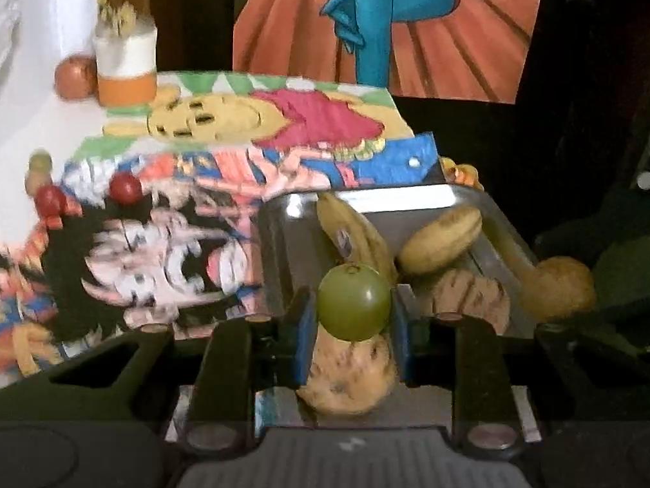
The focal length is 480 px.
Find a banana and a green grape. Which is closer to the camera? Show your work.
Banana: pixel (431, 248), depth ≈ 33.2 cm
Green grape: pixel (353, 298), depth ≈ 14.8 cm
Comparison: 14.8 < 33.2
Closer to the camera: green grape
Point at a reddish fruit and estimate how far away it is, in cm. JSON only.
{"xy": [124, 187], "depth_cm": 37.3}
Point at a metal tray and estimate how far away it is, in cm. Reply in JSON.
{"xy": [299, 251], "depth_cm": 35.5}
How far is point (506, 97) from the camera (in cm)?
97.4
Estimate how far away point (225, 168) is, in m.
0.432
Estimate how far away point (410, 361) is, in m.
0.103
